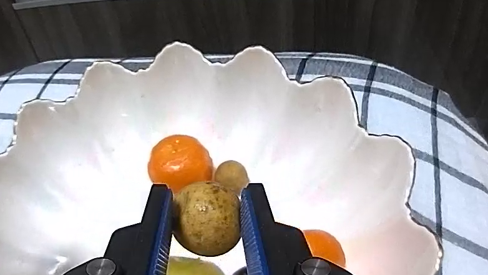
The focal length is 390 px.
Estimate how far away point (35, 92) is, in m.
0.377
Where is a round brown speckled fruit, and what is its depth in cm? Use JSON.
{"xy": [204, 217], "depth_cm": 11.6}
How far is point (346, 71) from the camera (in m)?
0.330
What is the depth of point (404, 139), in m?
0.266
